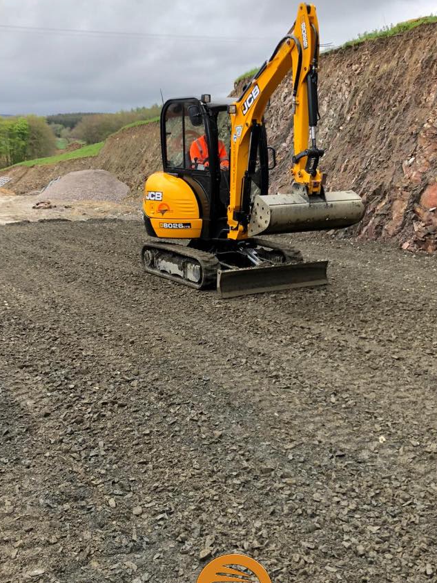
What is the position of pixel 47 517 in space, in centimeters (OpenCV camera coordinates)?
(-91, 120, 301)

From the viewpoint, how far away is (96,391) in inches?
174

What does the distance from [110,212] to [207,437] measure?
53.8ft

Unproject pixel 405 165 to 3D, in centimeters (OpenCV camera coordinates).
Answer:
(373, -252, 1109)

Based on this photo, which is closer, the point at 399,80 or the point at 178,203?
the point at 178,203

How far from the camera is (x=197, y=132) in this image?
779 cm

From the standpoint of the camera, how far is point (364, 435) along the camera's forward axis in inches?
146

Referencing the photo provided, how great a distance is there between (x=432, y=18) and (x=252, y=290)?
8977 millimetres

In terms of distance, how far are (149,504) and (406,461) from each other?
61.5 inches

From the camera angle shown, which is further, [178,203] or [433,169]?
[433,169]

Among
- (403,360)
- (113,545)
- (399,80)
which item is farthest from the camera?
(399,80)

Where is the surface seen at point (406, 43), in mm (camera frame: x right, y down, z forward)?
(4278, -5628, 12567)

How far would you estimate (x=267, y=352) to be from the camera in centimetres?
522

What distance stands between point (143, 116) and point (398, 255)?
4176 cm

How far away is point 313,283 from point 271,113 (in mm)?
11807

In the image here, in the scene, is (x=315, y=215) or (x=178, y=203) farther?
(x=178, y=203)

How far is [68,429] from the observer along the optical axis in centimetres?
388

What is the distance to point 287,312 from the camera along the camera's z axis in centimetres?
641

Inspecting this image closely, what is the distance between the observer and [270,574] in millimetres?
2604

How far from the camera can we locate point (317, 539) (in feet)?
9.21

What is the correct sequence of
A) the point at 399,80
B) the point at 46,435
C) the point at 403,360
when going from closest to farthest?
1. the point at 46,435
2. the point at 403,360
3. the point at 399,80

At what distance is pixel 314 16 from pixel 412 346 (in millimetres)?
3863

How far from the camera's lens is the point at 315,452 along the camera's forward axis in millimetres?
3543
